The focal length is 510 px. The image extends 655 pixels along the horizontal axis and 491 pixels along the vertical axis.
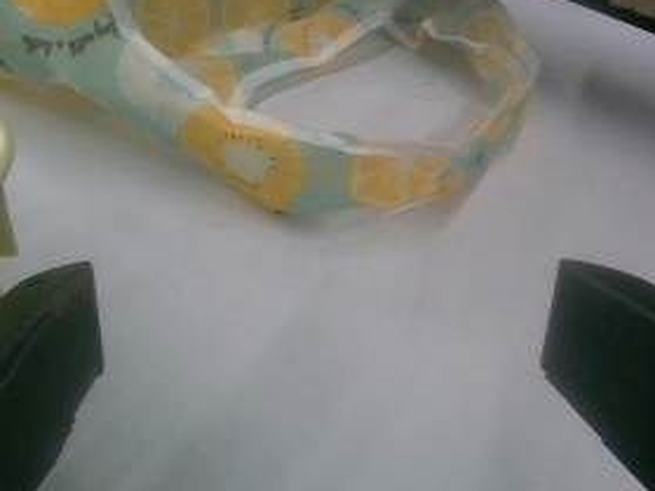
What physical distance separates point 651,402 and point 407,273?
0.12 metres

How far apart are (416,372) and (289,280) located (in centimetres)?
5.3

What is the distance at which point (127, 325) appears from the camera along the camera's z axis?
0.499 feet

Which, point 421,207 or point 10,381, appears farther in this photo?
point 421,207

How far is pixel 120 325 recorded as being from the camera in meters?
0.15

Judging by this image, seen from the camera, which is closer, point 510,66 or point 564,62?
point 510,66

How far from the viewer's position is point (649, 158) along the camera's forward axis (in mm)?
320

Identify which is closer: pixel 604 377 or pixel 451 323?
pixel 604 377

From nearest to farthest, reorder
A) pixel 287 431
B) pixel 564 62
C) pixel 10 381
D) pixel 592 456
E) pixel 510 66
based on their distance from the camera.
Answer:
pixel 10 381 → pixel 287 431 → pixel 592 456 → pixel 510 66 → pixel 564 62

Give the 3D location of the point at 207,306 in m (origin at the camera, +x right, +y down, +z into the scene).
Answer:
(-0.040, 0.020, 0.165)

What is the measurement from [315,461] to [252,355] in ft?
0.12

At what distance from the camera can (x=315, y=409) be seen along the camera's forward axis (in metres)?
0.15

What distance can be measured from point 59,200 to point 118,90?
0.05 m

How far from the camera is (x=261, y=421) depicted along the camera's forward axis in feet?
0.47

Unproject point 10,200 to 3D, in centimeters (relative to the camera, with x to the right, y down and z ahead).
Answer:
(-11.2, -1.6, 16.9)

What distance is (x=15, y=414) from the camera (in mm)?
58

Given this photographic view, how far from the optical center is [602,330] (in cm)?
8.6

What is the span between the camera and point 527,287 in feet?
0.70

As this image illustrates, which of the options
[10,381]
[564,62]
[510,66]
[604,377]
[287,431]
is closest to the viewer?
[10,381]

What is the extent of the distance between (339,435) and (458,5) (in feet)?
0.96

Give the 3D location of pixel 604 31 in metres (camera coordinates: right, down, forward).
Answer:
(0.233, -0.181, 0.460)

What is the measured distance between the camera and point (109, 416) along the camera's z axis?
133mm

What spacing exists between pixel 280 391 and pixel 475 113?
0.682 feet
